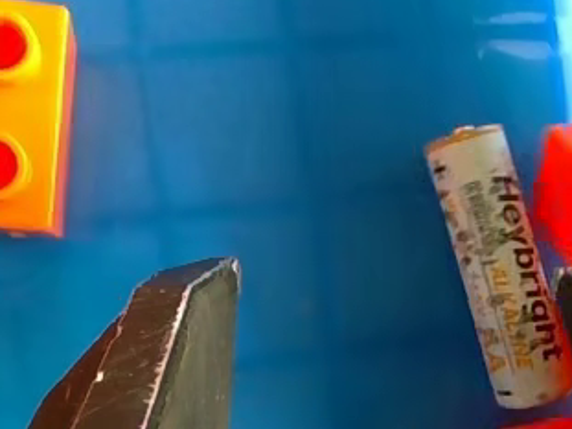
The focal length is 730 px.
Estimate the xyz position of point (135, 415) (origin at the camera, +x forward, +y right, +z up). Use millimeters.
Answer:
(66, -14, -18)

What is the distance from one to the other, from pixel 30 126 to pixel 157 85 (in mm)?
22

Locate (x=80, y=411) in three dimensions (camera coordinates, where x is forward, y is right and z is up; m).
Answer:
(0.067, -0.019, -0.018)

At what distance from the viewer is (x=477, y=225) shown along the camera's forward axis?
0.381ft

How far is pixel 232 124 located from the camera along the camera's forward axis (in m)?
0.12

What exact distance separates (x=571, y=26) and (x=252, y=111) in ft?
0.20

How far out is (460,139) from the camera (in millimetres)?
118

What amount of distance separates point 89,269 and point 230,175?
27 mm

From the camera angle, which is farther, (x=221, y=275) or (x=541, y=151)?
(x=541, y=151)

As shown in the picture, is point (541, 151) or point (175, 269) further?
point (541, 151)

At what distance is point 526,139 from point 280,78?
4.5 centimetres

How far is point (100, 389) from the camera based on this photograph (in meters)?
0.07

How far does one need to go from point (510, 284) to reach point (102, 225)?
0.218 feet

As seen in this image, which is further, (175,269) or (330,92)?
(330,92)

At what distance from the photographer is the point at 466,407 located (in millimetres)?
124

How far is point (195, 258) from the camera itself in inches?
4.81

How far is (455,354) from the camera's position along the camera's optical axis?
0.410ft

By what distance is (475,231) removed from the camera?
0.12 metres

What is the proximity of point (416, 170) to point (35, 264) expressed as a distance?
6.5 centimetres

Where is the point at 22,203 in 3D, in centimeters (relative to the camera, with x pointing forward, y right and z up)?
(10.9, -3.8, 0.1)

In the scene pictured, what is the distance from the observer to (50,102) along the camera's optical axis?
0.366ft
